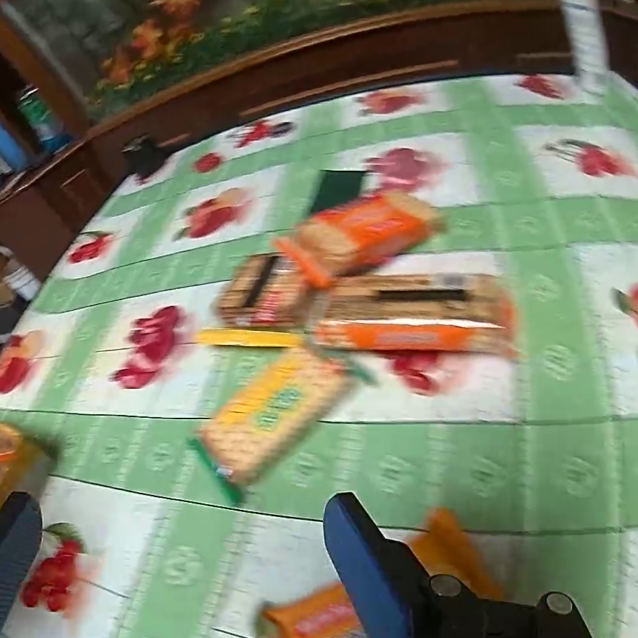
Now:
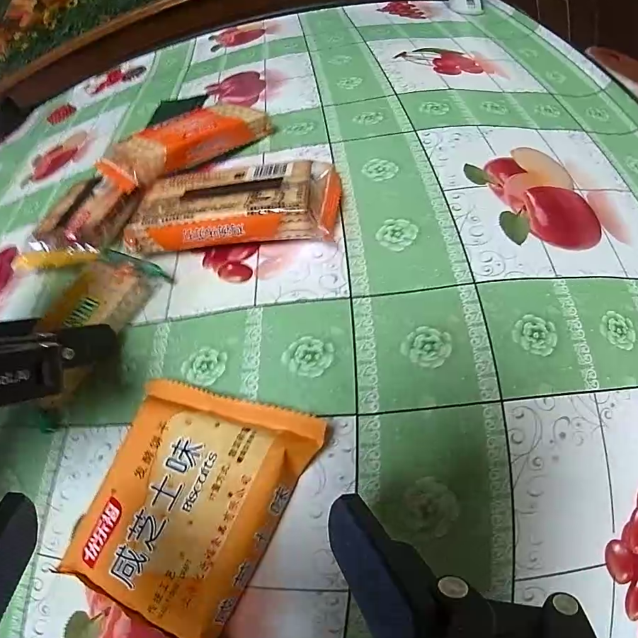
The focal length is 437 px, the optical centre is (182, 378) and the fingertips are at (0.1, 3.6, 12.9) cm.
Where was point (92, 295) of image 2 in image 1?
[294, 385]
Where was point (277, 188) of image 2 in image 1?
[466, 300]
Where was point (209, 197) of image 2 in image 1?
[400, 300]
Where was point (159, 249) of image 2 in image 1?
[350, 346]
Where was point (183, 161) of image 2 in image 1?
[369, 257]
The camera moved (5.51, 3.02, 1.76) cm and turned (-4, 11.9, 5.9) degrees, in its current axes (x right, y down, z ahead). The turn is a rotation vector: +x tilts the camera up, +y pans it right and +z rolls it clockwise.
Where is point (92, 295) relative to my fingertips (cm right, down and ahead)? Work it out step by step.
In image 1: (294, 385)
Lens distortion: small
Without the rotation = (294, 385) rotated by (4, -11.9, -5.9) degrees = (200, 348)
Parallax in x = 200 - 92 = 108 px
Pixels from centre = 200 - 182 = 18 px
Depth = (focal length * move right - pixels from centre * move ahead) / parallax = (437 * 5.51 - 18 * 1.76) / 108 = (2407.87 - 31.68) / 108 = 2376.19 / 108 = 22.0 cm
Right of the camera = (x - centre x) * depth / focal length = (92 - 182) * 22.0 / 437 = -4.5 cm
Down from the camera = (y - centre y) * depth / focal length = (295 - 378) * 22.0 / 437 = -4.2 cm
Offset = (right, down, depth) - fingertips = (-4.5, -4.2, 22.0) - (0.1, 3.6, 12.9) = (-4.6, -7.8, 9.1) cm
If I closed now, would that point be between the fingertips? no
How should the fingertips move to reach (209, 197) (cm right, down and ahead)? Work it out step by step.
In image 1: (400, 300)
Lens distortion: too large to triangulate
Estimated depth: about 22.4 cm
Right of the camera: about 1.5 cm
Down from the camera: about -9.9 cm
Offset = (right, down, depth) - fingertips = (1.5, -9.9, 22.4) - (0.1, 3.6, 12.9) = (1.4, -13.5, 9.5) cm
If I closed now, would that point be between the fingertips? no
